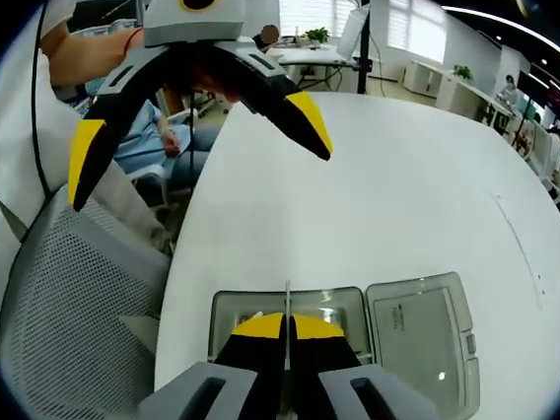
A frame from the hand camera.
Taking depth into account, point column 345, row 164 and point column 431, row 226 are 0.16 meters apart.
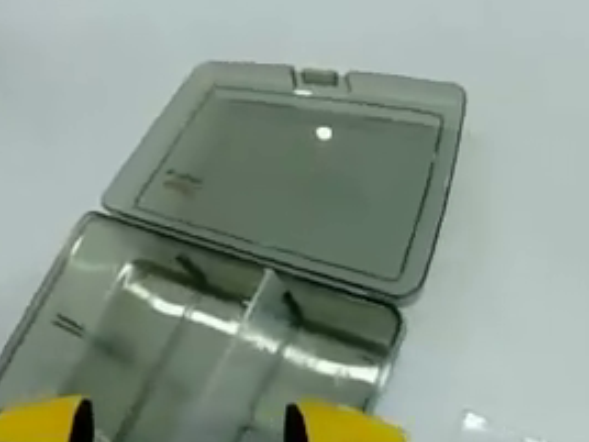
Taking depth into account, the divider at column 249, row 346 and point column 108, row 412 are 0.09 meters apart.
